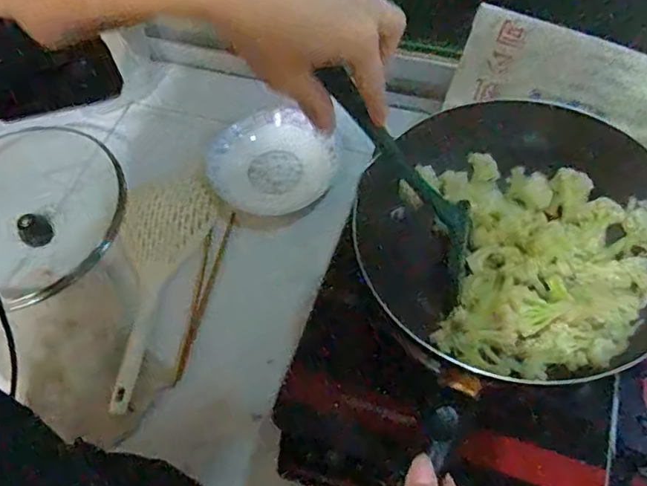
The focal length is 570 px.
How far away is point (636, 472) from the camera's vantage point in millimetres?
497

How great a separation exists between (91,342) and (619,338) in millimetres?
562

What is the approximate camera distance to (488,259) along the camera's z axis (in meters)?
0.520

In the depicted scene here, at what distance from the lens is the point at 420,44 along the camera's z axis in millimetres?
765

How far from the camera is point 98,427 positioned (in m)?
0.634

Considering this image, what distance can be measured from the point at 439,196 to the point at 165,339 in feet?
1.222

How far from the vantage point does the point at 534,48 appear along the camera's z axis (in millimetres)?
729

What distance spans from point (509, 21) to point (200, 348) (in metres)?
0.563

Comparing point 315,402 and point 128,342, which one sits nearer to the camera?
point 315,402

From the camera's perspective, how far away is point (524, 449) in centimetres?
51.6

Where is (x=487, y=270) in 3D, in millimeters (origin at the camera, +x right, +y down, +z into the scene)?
(150, 25, 516)

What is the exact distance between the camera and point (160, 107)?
897mm

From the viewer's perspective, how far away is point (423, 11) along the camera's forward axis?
72.9 cm

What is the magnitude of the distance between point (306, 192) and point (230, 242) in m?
0.126

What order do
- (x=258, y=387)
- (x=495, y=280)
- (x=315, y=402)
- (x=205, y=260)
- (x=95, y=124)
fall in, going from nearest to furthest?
(x=495, y=280), (x=315, y=402), (x=258, y=387), (x=205, y=260), (x=95, y=124)

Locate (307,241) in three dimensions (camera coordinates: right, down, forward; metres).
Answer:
(-0.021, -0.001, 0.749)

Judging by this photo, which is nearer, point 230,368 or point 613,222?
point 613,222

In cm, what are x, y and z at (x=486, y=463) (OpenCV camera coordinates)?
(14.8, 20.0, 51.4)

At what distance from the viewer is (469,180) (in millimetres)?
578

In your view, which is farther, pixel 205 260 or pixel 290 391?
pixel 205 260

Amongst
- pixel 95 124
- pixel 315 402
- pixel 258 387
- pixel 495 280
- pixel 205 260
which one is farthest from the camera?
pixel 95 124

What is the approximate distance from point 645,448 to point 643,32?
0.470 metres

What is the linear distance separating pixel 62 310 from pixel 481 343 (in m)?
0.489
